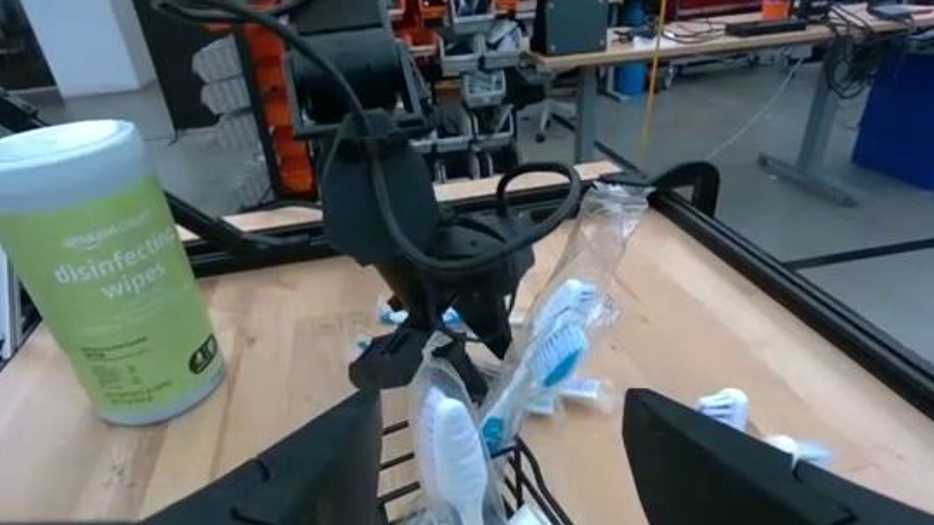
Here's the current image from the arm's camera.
Prompt: How far must the end effector travel sideways and vertically to aim directly at the toothbrush at [451, 416] in millimetres? Leave out the unit. Positive means right and down.
Response: (-10, 25)

Prompt: how far forward along the gripper's pointing direction is the toothbrush at [451, 416] relative to the finger tips
In millimetres, please. Leave out the unit.
Response: 39

